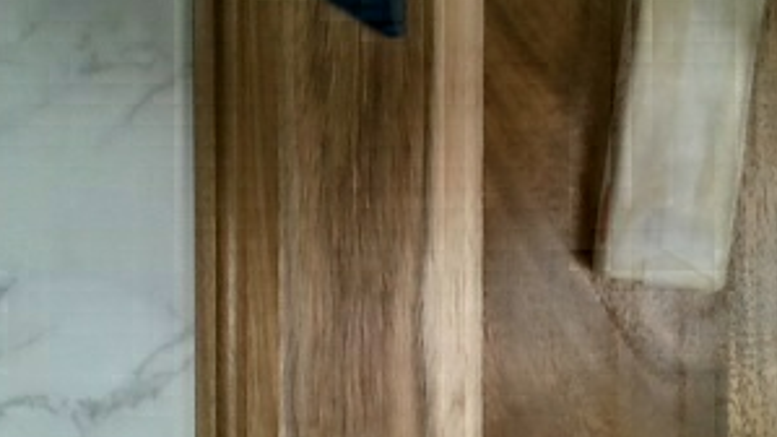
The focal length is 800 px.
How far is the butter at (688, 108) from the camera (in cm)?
21.2
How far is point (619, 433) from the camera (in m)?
0.24
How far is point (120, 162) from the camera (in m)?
0.27
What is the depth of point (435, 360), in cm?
24.9
